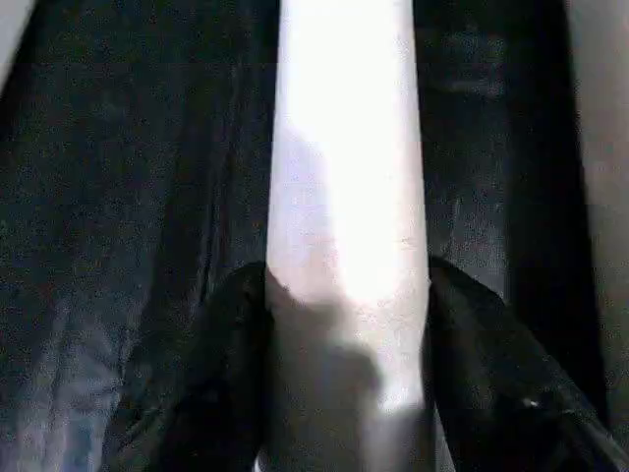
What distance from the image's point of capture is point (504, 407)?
0.062 m

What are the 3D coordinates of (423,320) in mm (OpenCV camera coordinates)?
(23, 17, 84)

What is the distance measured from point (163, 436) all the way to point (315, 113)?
72mm

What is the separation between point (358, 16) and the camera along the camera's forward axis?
0.324 feet

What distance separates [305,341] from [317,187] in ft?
0.110

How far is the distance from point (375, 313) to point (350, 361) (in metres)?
0.011

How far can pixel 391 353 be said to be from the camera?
7.8 centimetres

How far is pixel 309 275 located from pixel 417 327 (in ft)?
0.084

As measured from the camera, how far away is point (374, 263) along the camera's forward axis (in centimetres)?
8.2

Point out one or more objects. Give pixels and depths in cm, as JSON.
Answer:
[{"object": "white leg", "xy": [344, 197], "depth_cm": 8.4}]

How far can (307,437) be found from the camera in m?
0.077

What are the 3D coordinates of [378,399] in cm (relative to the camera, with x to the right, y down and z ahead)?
(1.2, 3.2, 7.6)

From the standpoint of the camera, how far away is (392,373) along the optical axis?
7.8 centimetres

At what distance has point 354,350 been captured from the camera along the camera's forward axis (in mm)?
77

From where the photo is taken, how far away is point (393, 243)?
84mm
